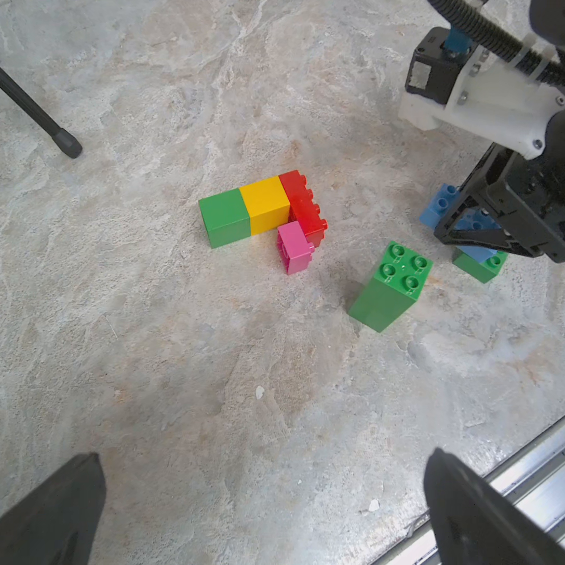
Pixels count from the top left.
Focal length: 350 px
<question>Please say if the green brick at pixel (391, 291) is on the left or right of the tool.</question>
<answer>right</answer>
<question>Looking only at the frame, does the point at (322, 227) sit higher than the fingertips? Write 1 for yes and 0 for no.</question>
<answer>1</answer>
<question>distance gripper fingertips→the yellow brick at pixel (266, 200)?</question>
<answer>23.5 cm</answer>
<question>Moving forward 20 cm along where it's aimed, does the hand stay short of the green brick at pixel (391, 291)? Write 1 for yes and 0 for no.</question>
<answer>0</answer>
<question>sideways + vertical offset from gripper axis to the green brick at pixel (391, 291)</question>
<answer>8.4 cm to the right, 2.8 cm down</answer>
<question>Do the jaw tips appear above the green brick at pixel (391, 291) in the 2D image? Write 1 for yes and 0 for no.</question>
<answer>0</answer>
